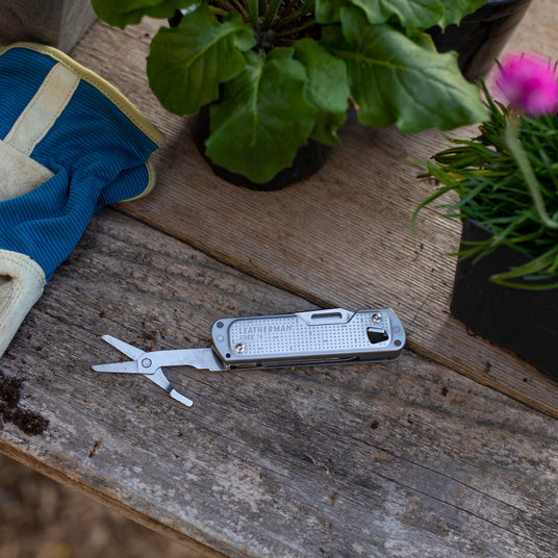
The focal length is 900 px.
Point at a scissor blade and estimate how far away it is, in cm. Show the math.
Position in the image: (119, 368)
Edge pixels: (92, 366), (144, 373)
Apparent span = √((144 − 92)² + (373 − 366)²) = 52 px
Actual span ≈ 2.5 cm
Distance = focal length × actual span ÷ apparent span = 900 × 2.5 ÷ 52 = 43.3 cm
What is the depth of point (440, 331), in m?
0.458
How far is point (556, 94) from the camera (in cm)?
38.8
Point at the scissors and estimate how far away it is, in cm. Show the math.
Position in the image: (274, 346)
Edge pixels: (93, 368), (402, 327)
Apparent span = √((402 − 93)² + (368 − 327)²) = 312 px
Actual span ≈ 15.3 cm
Distance = focal length × actual span ÷ apparent span = 900 × 15.3 ÷ 312 = 44.1 cm
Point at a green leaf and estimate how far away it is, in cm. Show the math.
Position in the image: (402, 77)
Edge pixels: (325, 29), (477, 121)
Apparent span = √((477 − 325)² + (121 − 29)²) = 178 px
Actual span ≈ 7.7 cm
Distance = focal length × actual span ÷ apparent span = 900 × 7.7 ÷ 178 = 38.9 cm
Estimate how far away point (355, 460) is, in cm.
43.1
